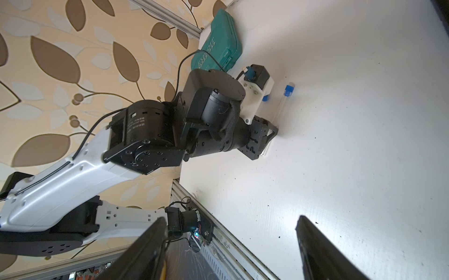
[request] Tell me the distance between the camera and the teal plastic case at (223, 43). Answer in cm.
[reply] ~48.7 centimeters
